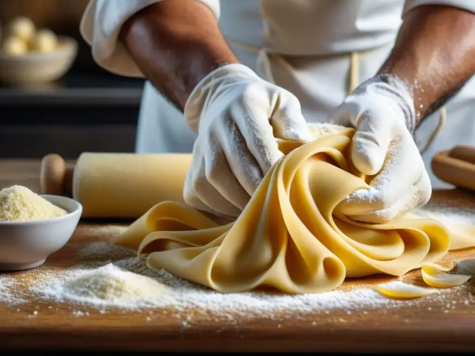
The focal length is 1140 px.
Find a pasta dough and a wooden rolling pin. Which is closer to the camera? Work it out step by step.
Pasta dough: at (294, 230), depth ≈ 136.4 cm
Wooden rolling pin: at (116, 181), depth ≈ 160.8 cm
Compare the depths: 136.4 < 160.8
Closer: pasta dough
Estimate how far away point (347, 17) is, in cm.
190.0
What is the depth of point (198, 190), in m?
1.470
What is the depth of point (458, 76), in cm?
170.4
